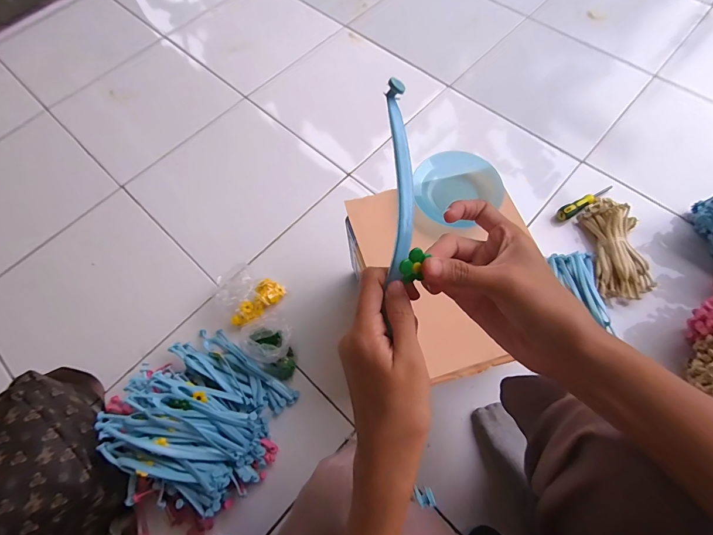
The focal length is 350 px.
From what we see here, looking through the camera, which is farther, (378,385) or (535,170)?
(535,170)

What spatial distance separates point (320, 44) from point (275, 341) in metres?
0.936

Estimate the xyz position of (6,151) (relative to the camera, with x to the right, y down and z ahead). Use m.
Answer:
(-0.900, -0.299, 0.908)

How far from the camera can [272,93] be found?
1208 mm

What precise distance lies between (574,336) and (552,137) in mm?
1395

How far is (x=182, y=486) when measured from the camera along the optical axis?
0.532m

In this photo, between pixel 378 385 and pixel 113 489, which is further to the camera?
pixel 113 489

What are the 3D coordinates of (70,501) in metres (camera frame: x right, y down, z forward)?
(-0.409, 0.334, 0.510)

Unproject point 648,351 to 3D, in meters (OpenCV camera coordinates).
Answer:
(0.636, 0.182, 0.757)

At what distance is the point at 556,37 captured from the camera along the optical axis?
1.010 m

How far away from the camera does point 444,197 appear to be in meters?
0.521

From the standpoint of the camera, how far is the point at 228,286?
711 millimetres

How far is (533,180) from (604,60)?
1.410 feet

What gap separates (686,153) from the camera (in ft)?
3.312

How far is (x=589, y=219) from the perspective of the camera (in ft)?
2.396

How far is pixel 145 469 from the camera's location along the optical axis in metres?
0.526

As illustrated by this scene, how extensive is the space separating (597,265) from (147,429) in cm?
85.0

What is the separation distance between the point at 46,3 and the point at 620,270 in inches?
68.65

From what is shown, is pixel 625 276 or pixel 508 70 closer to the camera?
pixel 625 276

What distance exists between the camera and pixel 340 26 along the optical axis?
41.03 inches

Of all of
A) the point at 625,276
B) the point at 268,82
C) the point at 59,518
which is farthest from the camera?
the point at 268,82

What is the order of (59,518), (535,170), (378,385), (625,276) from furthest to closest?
(535,170) > (625,276) > (59,518) > (378,385)

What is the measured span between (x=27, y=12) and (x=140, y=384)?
4.231ft
